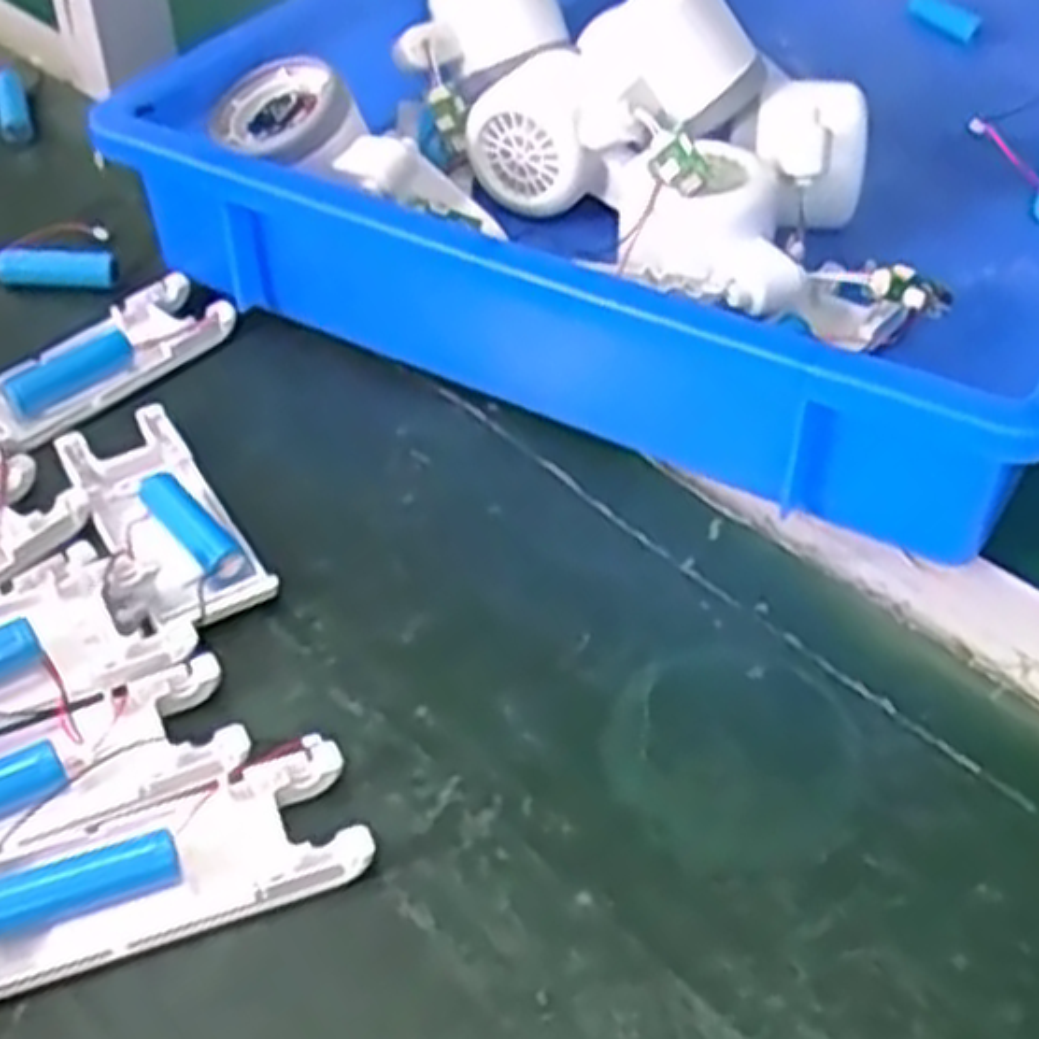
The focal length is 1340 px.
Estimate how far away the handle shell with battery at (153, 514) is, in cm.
43.7
